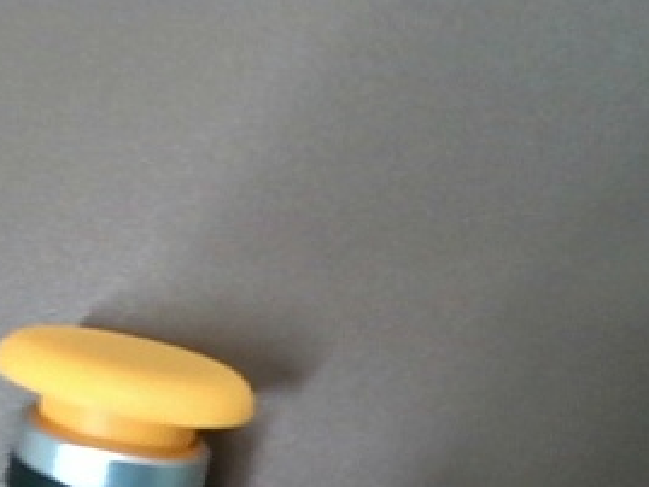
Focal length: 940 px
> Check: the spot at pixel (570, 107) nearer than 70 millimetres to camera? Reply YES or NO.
NO
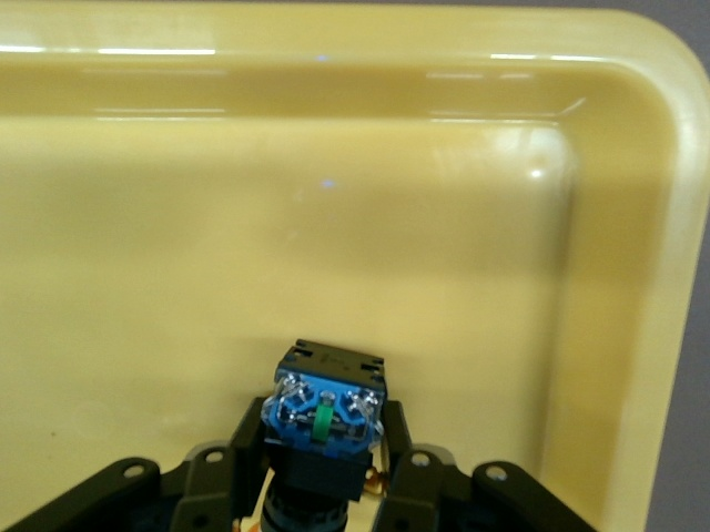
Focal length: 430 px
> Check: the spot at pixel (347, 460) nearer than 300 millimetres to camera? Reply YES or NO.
YES
